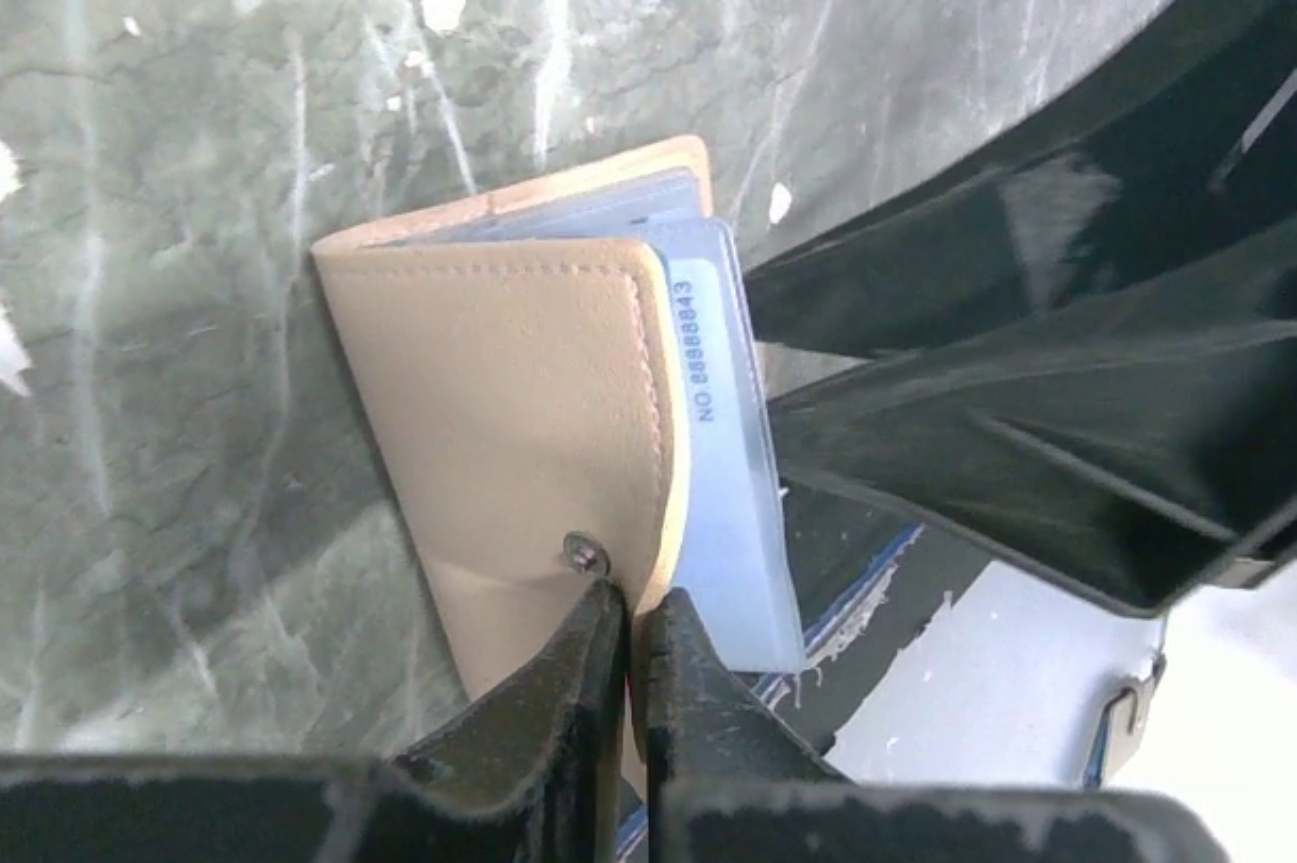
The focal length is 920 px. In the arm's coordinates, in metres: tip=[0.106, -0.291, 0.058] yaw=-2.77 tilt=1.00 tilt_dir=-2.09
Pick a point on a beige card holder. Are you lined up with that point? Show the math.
Beige card holder: at (511, 336)
Where the gripper would land if lowered straight down: (442, 522)
Gap right in the image ≈ -0.018 m, after correcting for the viewing angle (in raw pixels, the point is right of the landing spot)
Gap up in the image ≈ 0.045 m
Image right, in the arm's axes = (cos(yaw), sin(yaw)) = (cos(-2.77), sin(-2.77)) = (-0.932, -0.363)
Image up, in the arm's axes = (-sin(yaw), cos(yaw)) = (0.363, -0.932)
Move = gap right × image right + gap up × image up = -0.018 × (-0.932, -0.363) + 0.045 × (0.363, -0.932) = (0.033, -0.035) m
New position = tip + move = (0.106, -0.291) + (0.033, -0.035) = (0.139, -0.326) m
Length of the move = √(0.033² + (-0.035)²) = 0.048 m
Lined up (within 0.02 m)? 0.048 ≥ 0.02, so no
